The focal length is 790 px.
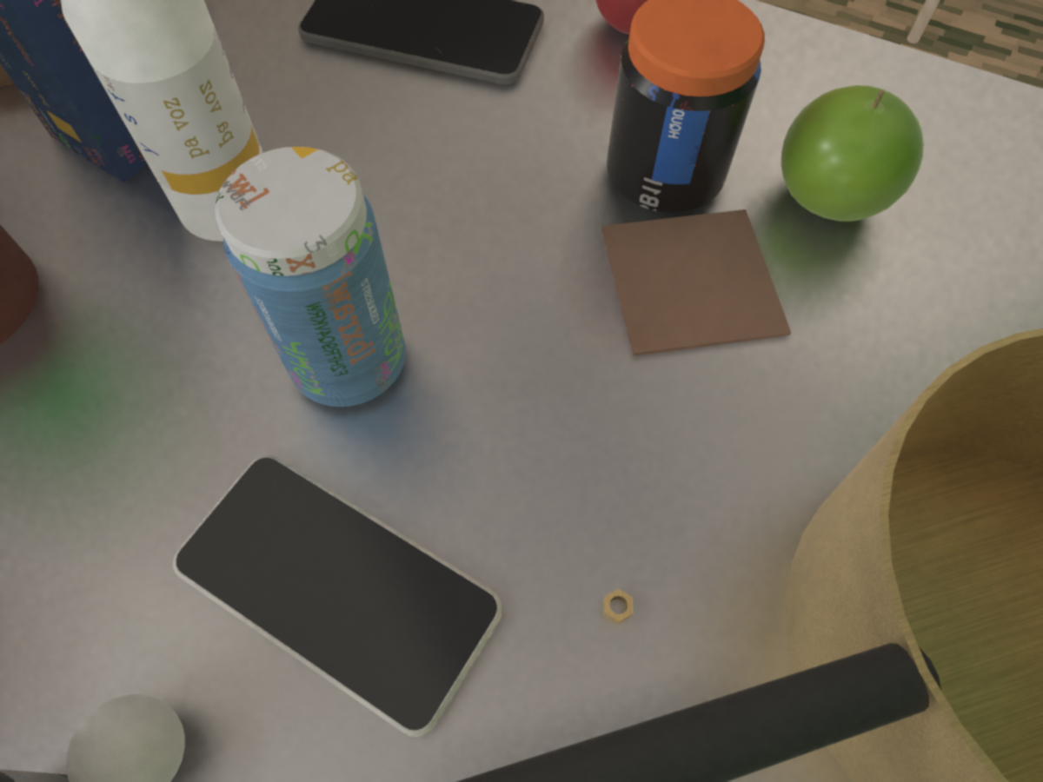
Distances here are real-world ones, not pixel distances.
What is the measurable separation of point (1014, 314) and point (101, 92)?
1.739 feet

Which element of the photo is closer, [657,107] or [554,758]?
[554,758]

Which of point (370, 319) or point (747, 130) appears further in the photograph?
point (747, 130)

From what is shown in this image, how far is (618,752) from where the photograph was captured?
0.22 m

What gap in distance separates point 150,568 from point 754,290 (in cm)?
34.8

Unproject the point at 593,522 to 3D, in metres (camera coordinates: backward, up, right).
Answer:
(-0.386, -0.065, 0.035)

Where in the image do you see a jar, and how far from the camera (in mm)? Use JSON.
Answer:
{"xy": [682, 101], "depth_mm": 401}

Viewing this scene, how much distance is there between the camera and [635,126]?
0.43m

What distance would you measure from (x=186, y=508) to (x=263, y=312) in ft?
0.38

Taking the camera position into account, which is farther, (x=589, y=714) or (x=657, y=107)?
(x=657, y=107)

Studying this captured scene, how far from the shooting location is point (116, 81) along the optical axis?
36.6 centimetres

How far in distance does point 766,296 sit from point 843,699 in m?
0.26

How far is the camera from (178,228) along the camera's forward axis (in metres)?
0.47

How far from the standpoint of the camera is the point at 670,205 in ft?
1.53

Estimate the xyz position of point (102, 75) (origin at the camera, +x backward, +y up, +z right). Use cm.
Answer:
(-36.7, 14.8, -19.5)

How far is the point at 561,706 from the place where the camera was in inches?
13.64

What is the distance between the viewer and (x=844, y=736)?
23.6 centimetres

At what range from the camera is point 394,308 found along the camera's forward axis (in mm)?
384
